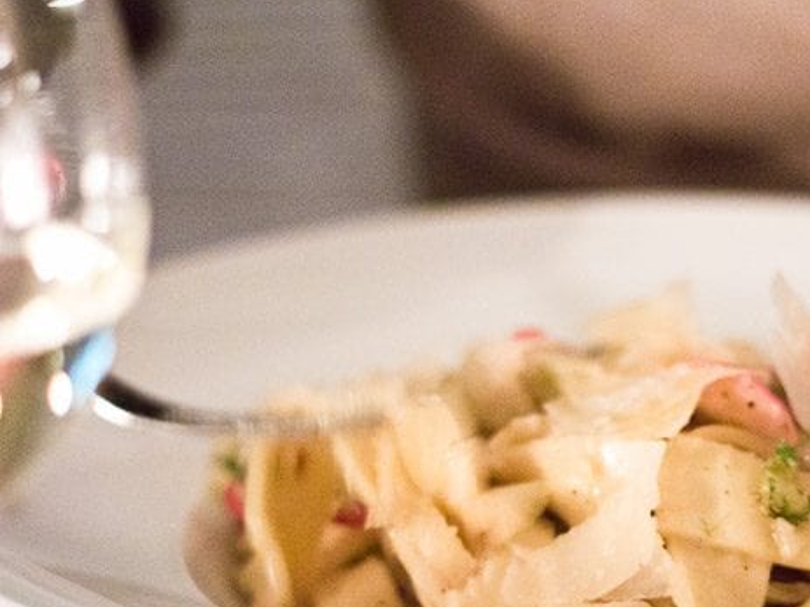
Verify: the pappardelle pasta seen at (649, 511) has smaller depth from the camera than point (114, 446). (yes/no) yes
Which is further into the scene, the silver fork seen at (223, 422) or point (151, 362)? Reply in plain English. Point (151, 362), I'd say.
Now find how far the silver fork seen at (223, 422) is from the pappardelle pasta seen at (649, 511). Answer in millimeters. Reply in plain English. 94 mm or so.
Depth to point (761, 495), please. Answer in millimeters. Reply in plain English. 443 mm, roughly.
